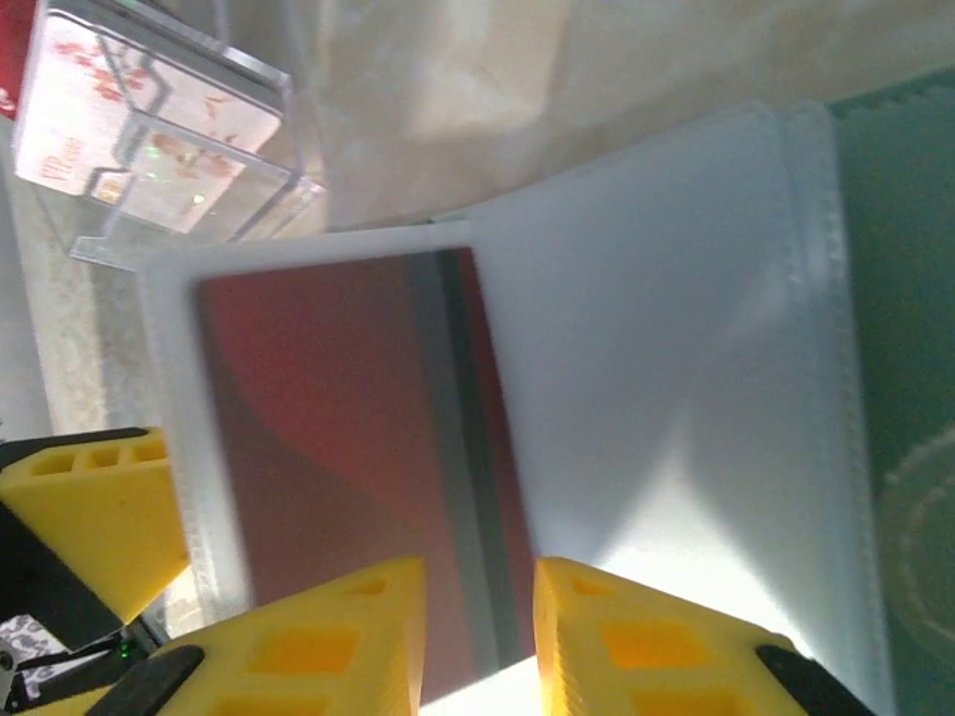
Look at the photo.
With respect to the gripper tips, the lateral displacement of the dark reddish card at (352, 372) is 2 cm left.
For the fingertips to be even with the dark reddish card at (352, 372), the arm must advance 2 cm.
The tool-frame vertical offset from the gripper line to the dark reddish card at (352, 372) comes out to 3 cm up.
